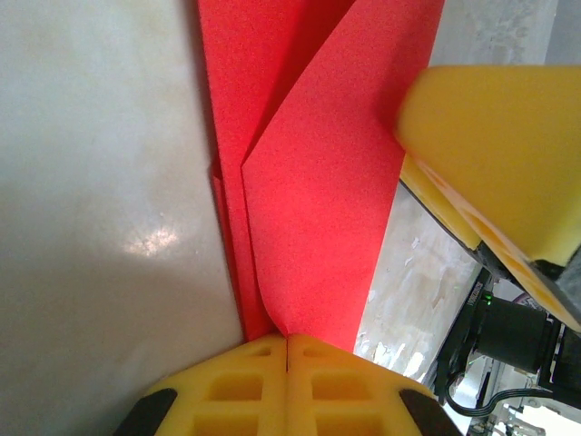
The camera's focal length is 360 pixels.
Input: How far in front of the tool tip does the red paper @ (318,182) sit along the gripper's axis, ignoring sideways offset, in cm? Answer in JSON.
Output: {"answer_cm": 1.0}
